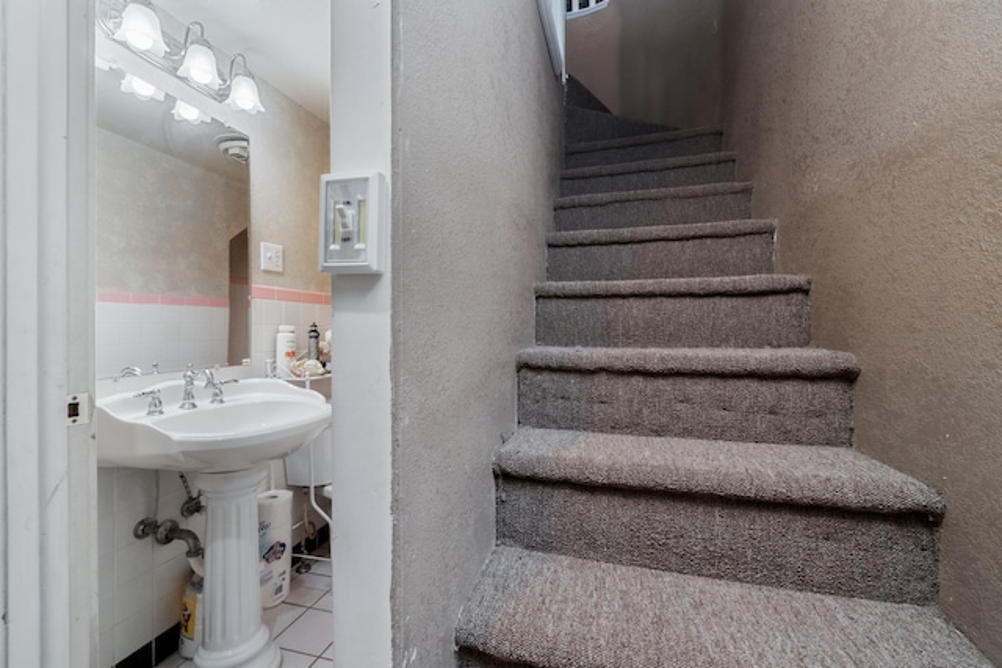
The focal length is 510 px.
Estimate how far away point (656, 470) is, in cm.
89.6
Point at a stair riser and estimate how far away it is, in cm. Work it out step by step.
Pixel: (727, 540)
Edges: (498, 509), (937, 565)
Span in pixels = sqrt((937 - 498)^2 + (565 - 509)^2) = 443 px
Physical span ≈ 76.4 cm
Depth = focal length * physical span / span in pixels = 510 * 76.4 / 443 = 88.0 cm
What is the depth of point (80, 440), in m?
0.609
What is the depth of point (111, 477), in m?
1.273
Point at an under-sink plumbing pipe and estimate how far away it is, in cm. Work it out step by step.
Pixel: (171, 535)
Edges: (140, 520), (204, 560)
Span in pixels = sqrt((204 - 140)^2 + (560 - 520)^2) = 75 px
Physical span ≈ 20.3 cm
Depth = focal length * physical span / span in pixels = 510 * 20.3 / 75 = 138.0 cm
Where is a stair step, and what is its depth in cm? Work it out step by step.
Pixel: (724, 512)
Edges: (498, 481), (933, 540)
Span in pixels = sqrt((933 - 498)^2 + (540 - 481)^2) = 439 px
Physical span ≈ 76.6 cm
Depth = focal length * physical span / span in pixels = 510 * 76.6 / 439 = 89.0 cm
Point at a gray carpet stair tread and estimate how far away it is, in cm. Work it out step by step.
Pixel: (717, 471)
Edges: (501, 449), (940, 496)
Span in pixels = sqrt((940 - 501)^2 + (496 - 449)^2) = 442 px
Physical span ≈ 78.4 cm
Depth = focal length * physical span / span in pixels = 510 * 78.4 / 442 = 90.5 cm
